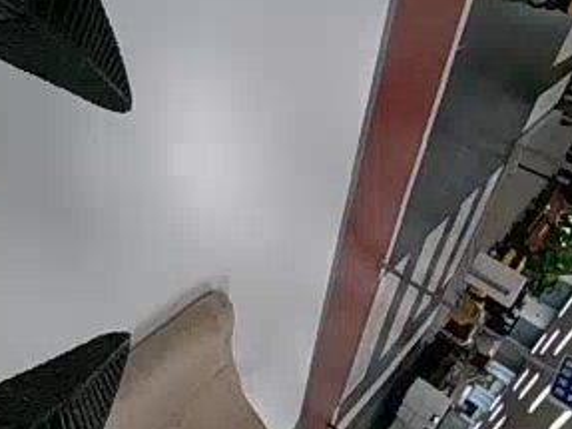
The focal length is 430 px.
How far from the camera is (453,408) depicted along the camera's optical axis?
25.030 feet

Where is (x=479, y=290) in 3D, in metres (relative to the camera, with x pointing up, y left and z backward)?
(-1.242, -3.169, -6.914)

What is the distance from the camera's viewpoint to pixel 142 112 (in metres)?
0.309

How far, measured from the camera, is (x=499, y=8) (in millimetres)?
3017

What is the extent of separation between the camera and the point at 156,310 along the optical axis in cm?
42.7

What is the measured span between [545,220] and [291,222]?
9.696m

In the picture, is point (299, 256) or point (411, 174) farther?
point (411, 174)

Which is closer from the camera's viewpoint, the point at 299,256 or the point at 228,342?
the point at 228,342

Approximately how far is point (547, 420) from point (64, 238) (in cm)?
737.7

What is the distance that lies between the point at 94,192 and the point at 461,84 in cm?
329.9

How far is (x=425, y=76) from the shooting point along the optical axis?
2.622 meters

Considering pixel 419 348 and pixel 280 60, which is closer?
pixel 280 60

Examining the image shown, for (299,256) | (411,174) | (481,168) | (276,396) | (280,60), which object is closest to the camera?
(280,60)

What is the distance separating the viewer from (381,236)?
11.141 feet

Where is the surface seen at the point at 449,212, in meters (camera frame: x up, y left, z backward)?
(0.021, -1.761, -4.579)

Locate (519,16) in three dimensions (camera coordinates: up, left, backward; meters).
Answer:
(1.603, -1.892, -3.427)

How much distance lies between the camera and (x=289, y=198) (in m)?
0.515

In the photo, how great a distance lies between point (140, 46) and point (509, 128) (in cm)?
540.8

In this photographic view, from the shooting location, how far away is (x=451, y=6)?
244.8 cm

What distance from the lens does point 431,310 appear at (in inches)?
251.57

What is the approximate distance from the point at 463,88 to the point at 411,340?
168.36 inches

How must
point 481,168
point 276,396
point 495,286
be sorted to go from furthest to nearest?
point 495,286 > point 481,168 > point 276,396

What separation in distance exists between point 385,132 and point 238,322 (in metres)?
2.208
